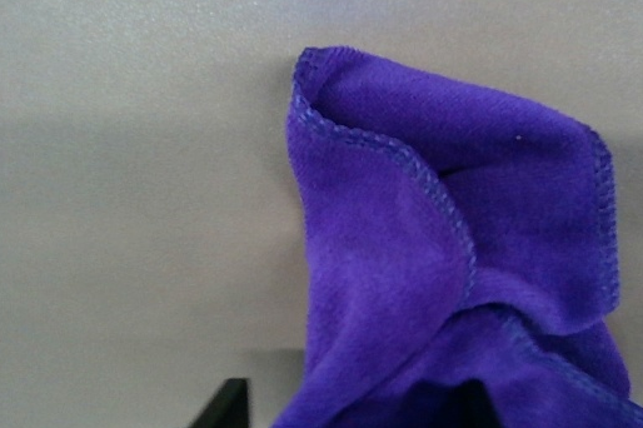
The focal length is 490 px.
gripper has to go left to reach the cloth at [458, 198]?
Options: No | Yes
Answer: No
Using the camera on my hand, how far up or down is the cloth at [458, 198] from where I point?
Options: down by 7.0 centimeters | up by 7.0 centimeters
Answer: up by 7.0 centimeters
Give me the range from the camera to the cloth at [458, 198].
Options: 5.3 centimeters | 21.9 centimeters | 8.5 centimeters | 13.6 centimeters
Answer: 13.6 centimeters
